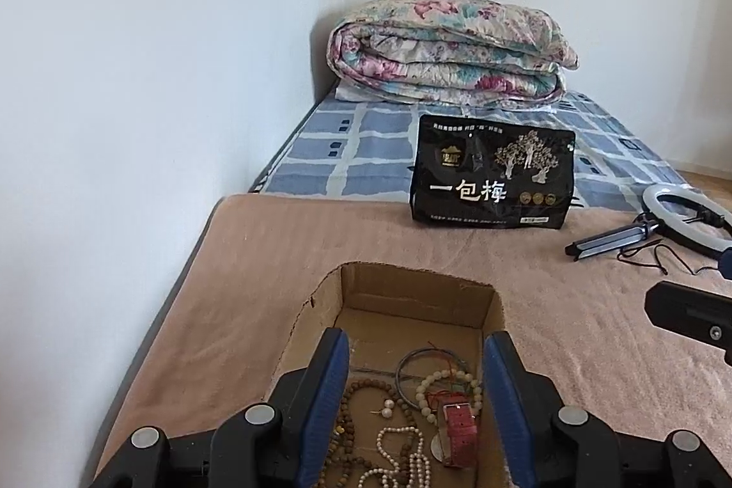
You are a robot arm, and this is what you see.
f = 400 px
Is it the blue checked sheet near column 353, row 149 or the cardboard box near column 392, row 311 that's farther from the camera? -> Between the blue checked sheet and the cardboard box near column 392, row 311, the one lying at greater depth is the blue checked sheet.
Looking at the picture, what's the actual width of the black printed bag? [centimeters] Round it. -> For the black printed bag, the width is 15 centimetres.
The floral quilt — depth? [centimeters] Round it. -> The floral quilt appears at a camera distance of 105 centimetres.
